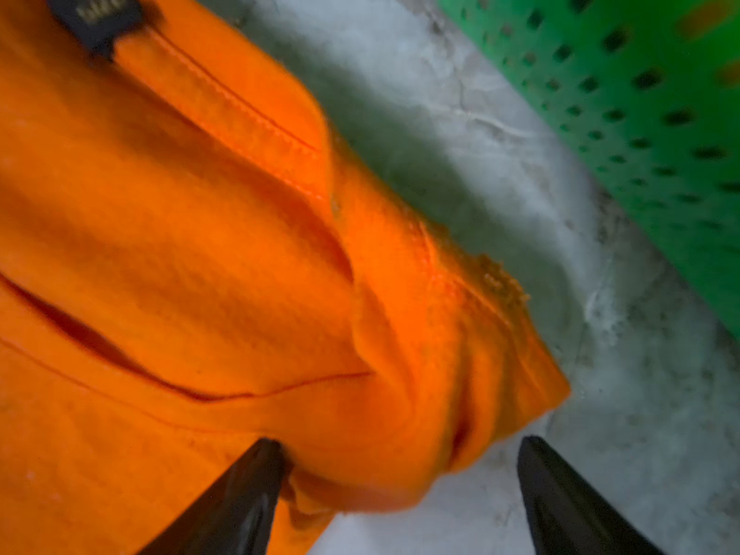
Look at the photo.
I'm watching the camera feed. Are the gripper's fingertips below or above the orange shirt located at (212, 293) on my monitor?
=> below
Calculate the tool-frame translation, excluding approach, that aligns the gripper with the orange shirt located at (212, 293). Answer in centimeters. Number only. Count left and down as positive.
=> [+5.7, -4.2]
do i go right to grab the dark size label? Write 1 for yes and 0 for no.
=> 0
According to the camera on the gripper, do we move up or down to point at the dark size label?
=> up
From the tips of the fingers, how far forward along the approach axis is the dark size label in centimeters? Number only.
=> 3.6
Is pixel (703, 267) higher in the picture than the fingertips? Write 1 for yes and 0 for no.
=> 1
